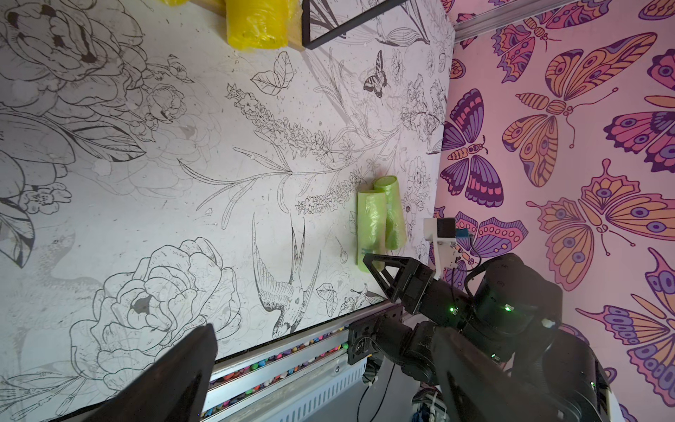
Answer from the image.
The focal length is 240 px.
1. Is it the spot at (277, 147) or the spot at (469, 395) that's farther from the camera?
spot at (277, 147)
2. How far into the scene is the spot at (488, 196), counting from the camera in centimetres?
65.6
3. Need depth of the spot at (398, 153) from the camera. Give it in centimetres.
52.1
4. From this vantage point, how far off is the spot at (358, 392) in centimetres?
47.3
